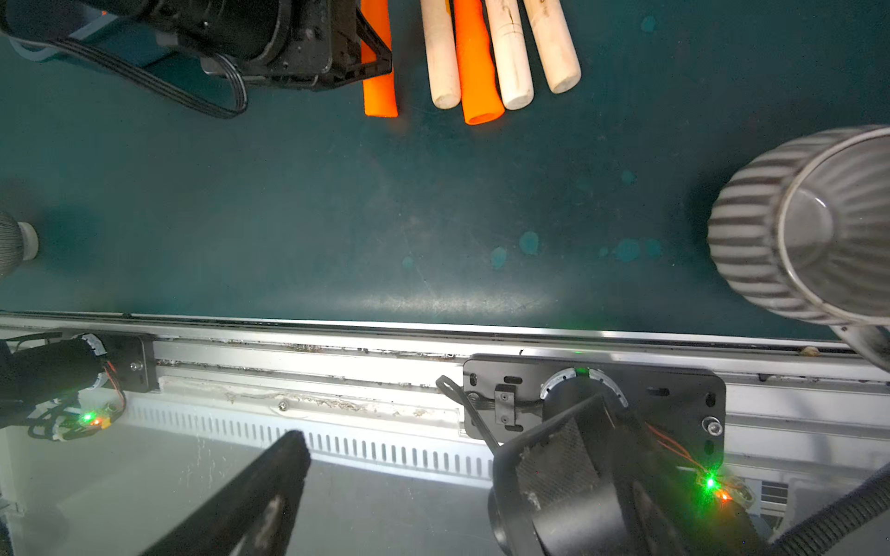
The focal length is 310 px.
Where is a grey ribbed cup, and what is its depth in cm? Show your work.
Pixel: (771, 241)
Edges: (798, 138), (798, 319)
Size in pixels = 319 - 138 = 181 px
True size: about 9.3 cm
Distance from the camera = focal length * true size / size in pixels = 310 * 9.3 / 181 = 15.9 cm
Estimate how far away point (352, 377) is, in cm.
31.7
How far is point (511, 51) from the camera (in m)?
0.23
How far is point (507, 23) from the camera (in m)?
0.23
